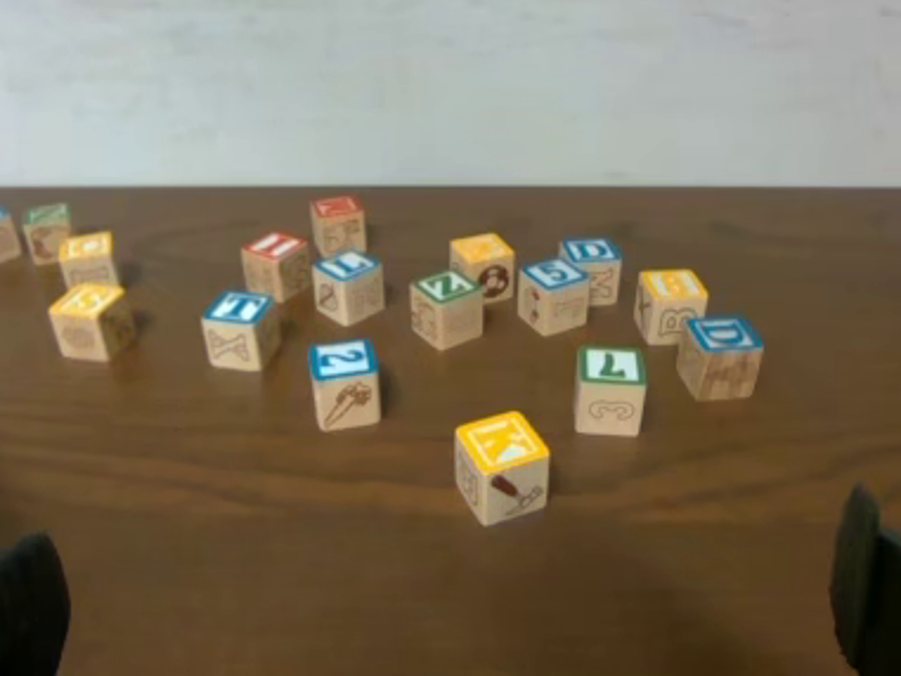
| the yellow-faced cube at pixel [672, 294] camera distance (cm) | 41.3 |
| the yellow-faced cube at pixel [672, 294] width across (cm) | 3.8 |
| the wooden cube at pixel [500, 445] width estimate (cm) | 4.0 |
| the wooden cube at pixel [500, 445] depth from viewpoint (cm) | 31.0 |
